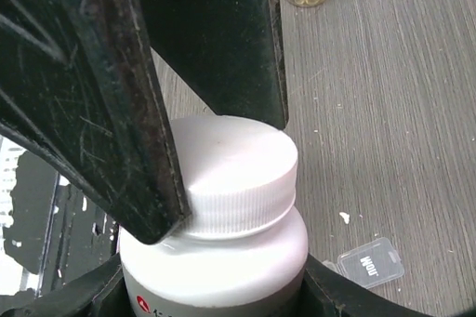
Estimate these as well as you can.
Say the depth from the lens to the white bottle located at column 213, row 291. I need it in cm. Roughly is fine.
It's 8cm away.
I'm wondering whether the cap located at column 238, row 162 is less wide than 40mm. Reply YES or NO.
YES.
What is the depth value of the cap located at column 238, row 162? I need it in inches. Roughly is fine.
About 3in.
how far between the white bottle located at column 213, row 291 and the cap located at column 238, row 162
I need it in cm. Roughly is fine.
Looks like 3cm.
